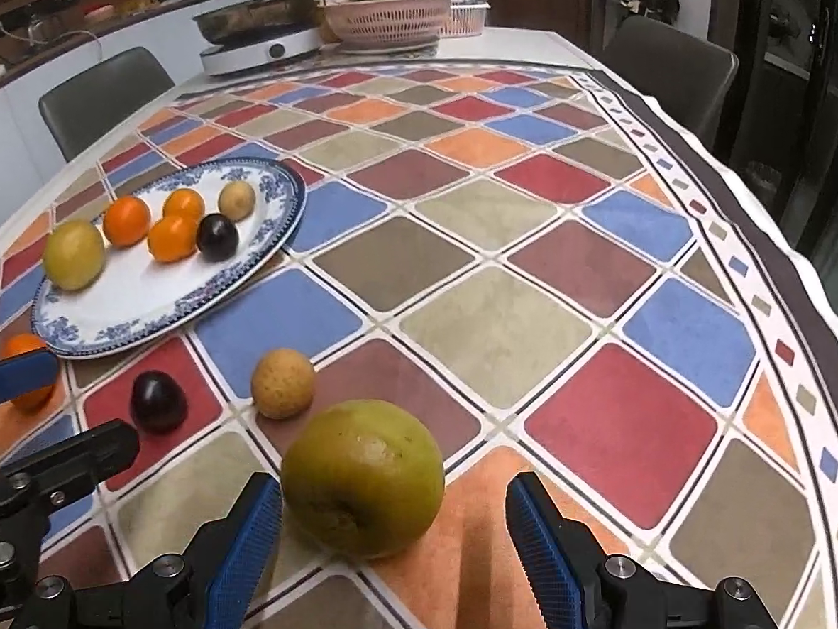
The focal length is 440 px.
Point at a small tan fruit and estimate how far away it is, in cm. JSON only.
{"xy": [282, 377], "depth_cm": 16.2}
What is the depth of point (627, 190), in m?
0.27
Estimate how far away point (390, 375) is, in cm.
18.5
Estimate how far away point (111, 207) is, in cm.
26.2
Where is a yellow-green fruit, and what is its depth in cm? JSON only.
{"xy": [360, 473], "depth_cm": 11.0}
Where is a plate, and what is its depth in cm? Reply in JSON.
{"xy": [140, 297], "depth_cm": 23.5}
